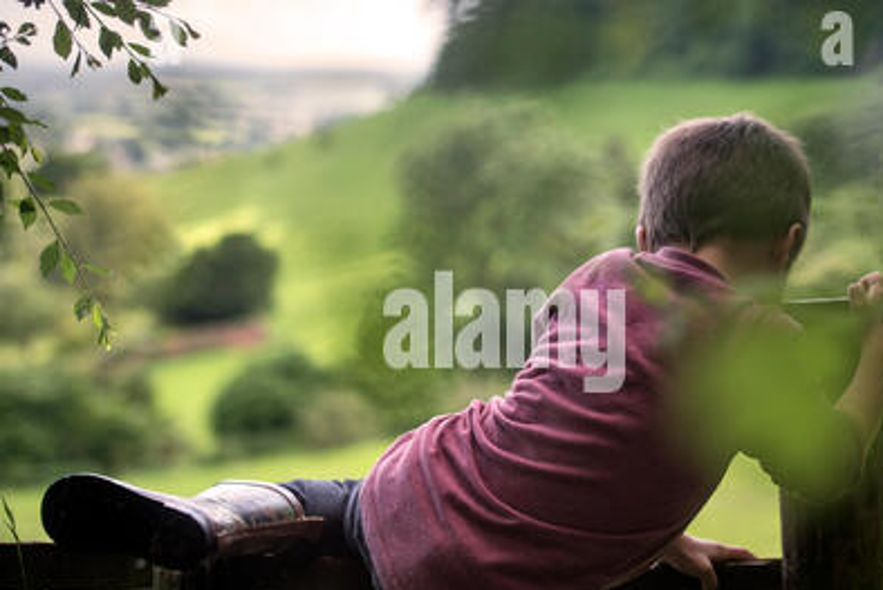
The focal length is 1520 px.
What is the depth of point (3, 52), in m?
1.461
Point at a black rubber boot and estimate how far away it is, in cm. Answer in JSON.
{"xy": [175, 519], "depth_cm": 139.0}
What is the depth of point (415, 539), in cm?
147.7
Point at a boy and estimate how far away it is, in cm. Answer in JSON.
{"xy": [568, 445], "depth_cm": 143.9}
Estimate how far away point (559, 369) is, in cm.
148.1
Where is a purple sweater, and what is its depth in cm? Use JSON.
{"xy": [541, 485], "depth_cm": 144.1}
